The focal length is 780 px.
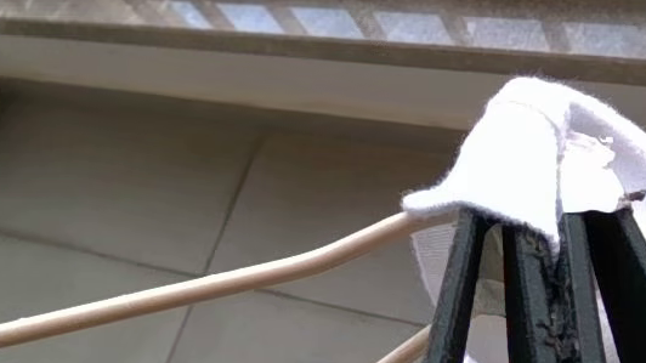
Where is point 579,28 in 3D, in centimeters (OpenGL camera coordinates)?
(26.1, 15.6, -77.0)

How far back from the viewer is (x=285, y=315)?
3.671 ft

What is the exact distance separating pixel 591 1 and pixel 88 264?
2.963ft

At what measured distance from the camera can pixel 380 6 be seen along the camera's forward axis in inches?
35.87

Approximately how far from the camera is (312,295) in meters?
1.12

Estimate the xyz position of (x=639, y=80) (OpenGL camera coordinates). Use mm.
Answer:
(316, 102, -748)

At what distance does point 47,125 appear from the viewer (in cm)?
153.7

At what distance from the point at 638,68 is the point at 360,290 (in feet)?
1.65

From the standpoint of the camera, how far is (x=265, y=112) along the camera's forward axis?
1.23 meters

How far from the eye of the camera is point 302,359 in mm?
1076

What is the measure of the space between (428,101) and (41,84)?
83.2 cm

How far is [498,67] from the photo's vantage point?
2.726ft

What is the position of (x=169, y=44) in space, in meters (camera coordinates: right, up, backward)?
(-0.195, 0.181, -1.094)

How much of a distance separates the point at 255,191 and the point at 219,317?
19.8 centimetres

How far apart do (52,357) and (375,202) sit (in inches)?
21.83

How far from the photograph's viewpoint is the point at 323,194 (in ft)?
3.87

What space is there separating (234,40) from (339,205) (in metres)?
0.29

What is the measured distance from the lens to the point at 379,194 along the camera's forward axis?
1136 mm
